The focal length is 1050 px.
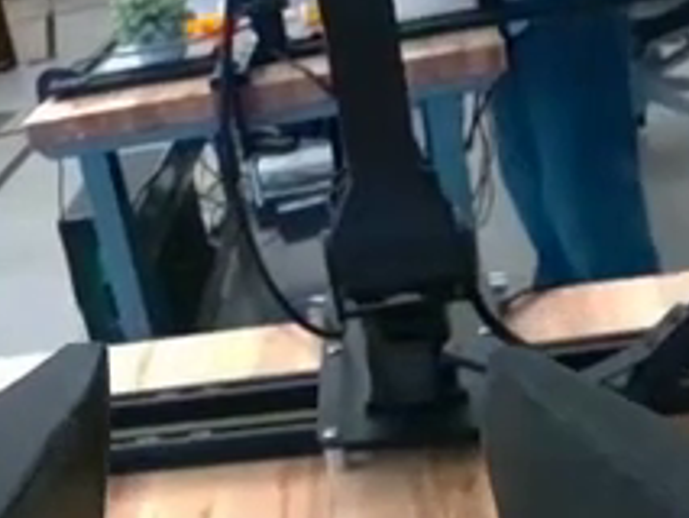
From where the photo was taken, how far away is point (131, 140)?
1663 mm

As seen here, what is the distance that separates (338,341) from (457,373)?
108mm

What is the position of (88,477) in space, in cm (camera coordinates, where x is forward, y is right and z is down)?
(9.0, -2.2, 1.9)

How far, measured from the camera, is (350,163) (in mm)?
607

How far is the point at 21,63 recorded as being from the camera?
17.704ft

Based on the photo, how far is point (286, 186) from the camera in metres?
2.971

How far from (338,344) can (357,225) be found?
147mm

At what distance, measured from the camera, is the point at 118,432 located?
0.705 metres

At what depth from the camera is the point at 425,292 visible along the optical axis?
0.640 metres

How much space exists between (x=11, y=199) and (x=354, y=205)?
341.8 centimetres

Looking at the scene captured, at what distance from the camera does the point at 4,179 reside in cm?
400.8

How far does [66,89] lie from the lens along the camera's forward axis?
176.8 cm

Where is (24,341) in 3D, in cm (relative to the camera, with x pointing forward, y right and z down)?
(271.9, -85.5, 21.9)

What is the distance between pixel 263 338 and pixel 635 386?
28.3cm

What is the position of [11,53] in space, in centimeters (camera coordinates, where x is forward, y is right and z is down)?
(538.2, -177.9, -109.5)

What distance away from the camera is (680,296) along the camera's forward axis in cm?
77.2
